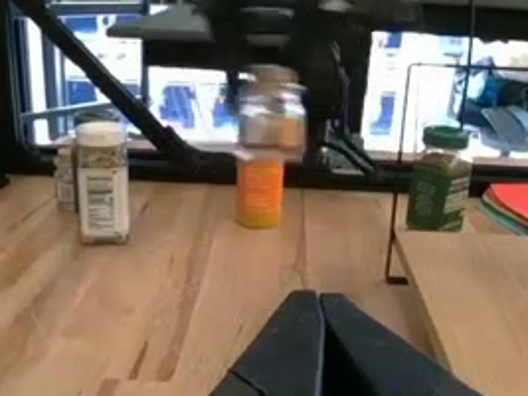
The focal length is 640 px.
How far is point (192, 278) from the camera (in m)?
0.535
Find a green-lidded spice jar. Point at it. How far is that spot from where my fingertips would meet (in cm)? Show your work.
Where the fingertips would meet: at (322, 317), depth ≈ 10.9 cm
Green-lidded spice jar: at (441, 167), depth ≈ 60.1 cm
Ahead = object depth - fingertip depth = 60.1 - 10.9 = 49.2 cm
Right of the fingertips ≈ 16.0 cm
Down from the fingertips ≈ -5.7 cm
Straight-line distance = sqrt(ahead^2 + right^2 + down^2) = sqrt(49.2^2 + 16.0^2 + (-5.7)^2) = 52.0 cm
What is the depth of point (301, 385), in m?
0.071
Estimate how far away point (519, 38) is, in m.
1.075
